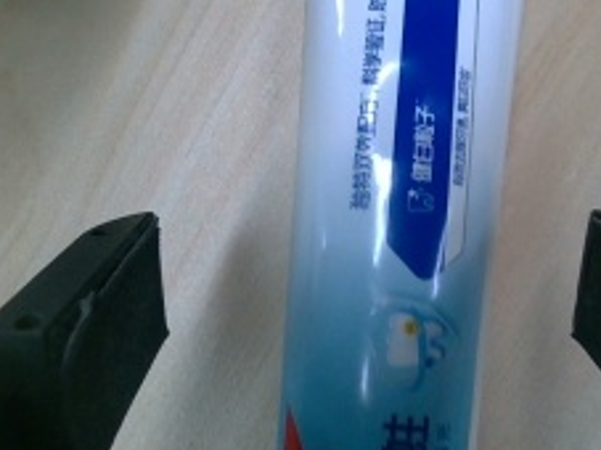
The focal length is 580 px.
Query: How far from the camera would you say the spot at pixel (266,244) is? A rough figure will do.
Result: I'd say 0.14 m.
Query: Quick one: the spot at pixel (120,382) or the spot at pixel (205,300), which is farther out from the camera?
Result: The spot at pixel (205,300) is more distant.
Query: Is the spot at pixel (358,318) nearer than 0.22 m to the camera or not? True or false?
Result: true
